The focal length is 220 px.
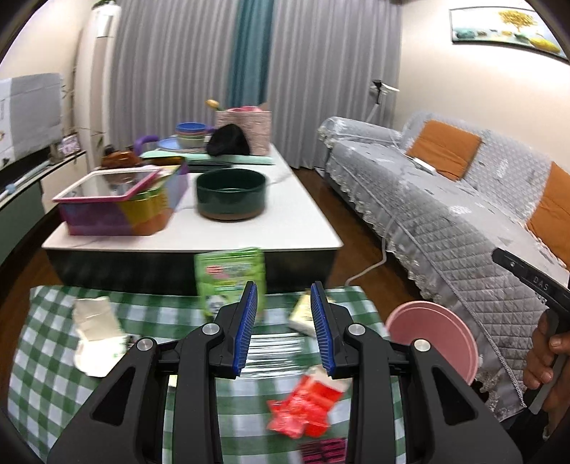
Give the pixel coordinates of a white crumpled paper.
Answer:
[96,335]

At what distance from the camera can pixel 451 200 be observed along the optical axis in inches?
26.81

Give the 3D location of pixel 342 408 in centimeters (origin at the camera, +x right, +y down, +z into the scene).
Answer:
(7.4, 22.8, 21.1)

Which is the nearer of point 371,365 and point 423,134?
point 371,365

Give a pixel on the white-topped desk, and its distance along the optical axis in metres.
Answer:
(295, 220), 0.412 metres

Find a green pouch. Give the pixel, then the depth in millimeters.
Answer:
[231, 281], 309 millimeters

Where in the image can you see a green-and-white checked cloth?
(47, 357)

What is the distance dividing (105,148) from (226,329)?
1.650 ft

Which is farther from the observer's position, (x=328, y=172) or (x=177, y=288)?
(x=328, y=172)

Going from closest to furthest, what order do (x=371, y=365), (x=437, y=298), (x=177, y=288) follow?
(x=371, y=365) → (x=177, y=288) → (x=437, y=298)

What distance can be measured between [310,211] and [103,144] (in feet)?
5.929

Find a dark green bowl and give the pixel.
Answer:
(231, 197)

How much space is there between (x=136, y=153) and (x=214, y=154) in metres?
0.302

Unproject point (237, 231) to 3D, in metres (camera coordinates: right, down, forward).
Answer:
(-0.077, -0.002, 0.359)

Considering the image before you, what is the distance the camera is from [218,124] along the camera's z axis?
0.732 meters

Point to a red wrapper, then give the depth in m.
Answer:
(306,407), 0.204 m

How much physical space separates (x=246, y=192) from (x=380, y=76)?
2356 millimetres

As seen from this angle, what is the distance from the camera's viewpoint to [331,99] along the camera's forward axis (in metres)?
1.865

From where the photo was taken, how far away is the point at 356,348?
0.229 ft

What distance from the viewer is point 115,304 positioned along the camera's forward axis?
0.293 metres

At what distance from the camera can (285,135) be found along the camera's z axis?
200.9cm

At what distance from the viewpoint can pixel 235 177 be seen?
18.06 inches

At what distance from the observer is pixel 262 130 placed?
762mm
